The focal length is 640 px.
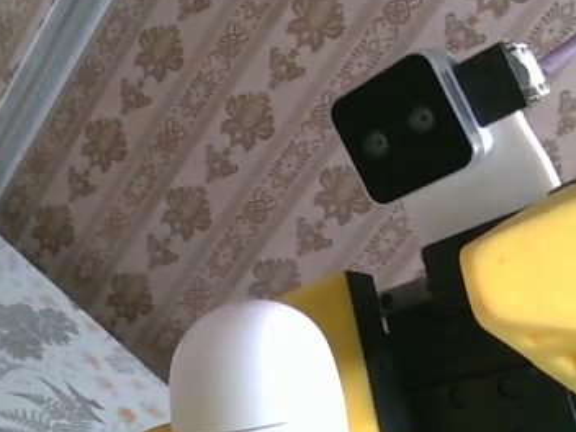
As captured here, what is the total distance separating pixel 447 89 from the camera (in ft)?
0.66

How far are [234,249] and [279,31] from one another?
25.6 cm

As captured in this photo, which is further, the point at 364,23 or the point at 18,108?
the point at 18,108

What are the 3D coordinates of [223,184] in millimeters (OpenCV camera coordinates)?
(-77, -38, 760)

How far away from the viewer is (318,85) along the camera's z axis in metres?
0.72

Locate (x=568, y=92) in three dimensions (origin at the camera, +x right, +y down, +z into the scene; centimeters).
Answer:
(28.1, -12.4, 65.0)

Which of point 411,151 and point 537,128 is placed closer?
point 411,151

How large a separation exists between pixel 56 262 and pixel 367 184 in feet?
2.32

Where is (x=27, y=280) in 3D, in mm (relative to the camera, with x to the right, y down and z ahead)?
(-304, 75, 728)

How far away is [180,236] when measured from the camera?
2.560 feet

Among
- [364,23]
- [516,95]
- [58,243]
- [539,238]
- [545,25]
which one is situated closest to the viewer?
[539,238]

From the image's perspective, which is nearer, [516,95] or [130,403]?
[516,95]

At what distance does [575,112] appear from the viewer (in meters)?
0.65

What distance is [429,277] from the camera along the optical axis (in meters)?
0.21

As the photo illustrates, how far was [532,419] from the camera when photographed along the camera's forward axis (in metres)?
0.18

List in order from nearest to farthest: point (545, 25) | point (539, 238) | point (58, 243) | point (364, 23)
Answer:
point (539, 238) < point (545, 25) < point (364, 23) < point (58, 243)

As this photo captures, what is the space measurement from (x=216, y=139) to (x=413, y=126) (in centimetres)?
56.8

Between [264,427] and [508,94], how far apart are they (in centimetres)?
16.2

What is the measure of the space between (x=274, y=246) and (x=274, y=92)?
17.7 cm

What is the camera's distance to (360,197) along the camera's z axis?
2.342ft

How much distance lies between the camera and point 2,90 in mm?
791

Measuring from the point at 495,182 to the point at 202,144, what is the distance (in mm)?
592

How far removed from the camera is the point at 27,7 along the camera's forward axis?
738 mm
